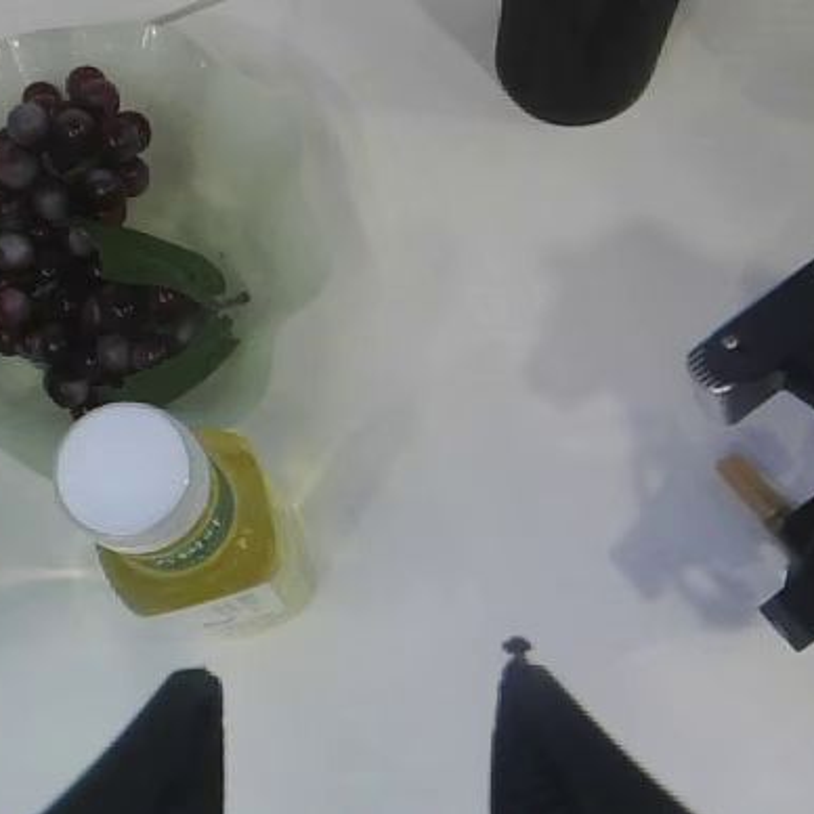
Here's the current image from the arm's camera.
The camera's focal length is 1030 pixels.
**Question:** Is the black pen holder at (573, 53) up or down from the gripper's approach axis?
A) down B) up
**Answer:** B) up

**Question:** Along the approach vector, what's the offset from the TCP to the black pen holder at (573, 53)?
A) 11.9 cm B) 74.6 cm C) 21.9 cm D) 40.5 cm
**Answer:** D) 40.5 cm

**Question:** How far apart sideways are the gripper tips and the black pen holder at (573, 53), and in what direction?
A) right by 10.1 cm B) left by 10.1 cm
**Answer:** A) right by 10.1 cm

